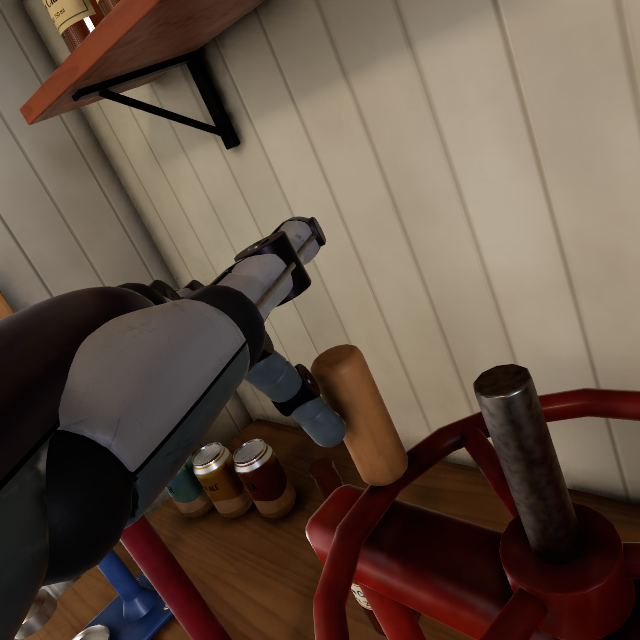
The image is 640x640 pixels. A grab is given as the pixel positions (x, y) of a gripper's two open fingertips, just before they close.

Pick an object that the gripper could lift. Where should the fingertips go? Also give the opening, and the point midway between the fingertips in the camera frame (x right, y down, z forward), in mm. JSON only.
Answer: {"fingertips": [[233, 481], [280, 452]], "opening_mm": 87, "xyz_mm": [-99, 233, 883]}

